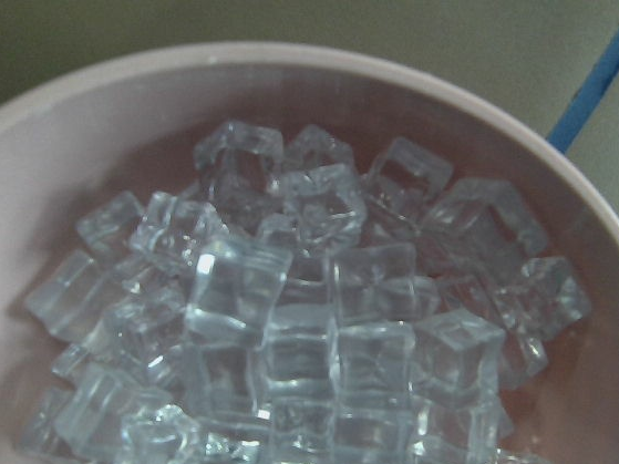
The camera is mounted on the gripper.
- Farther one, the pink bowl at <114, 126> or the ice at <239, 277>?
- The ice
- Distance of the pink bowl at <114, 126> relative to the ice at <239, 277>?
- ~0.048 m
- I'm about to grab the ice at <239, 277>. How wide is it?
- ~0.023 m
